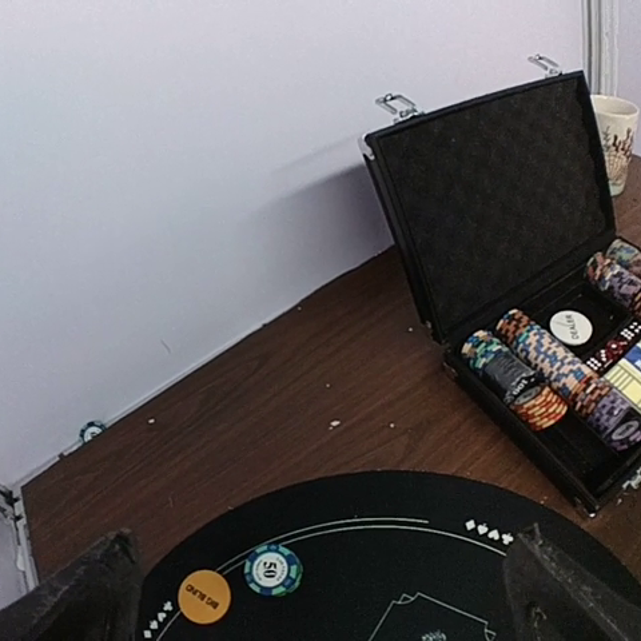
my fingertips and the orange button: how far apart? [cm]
30.2
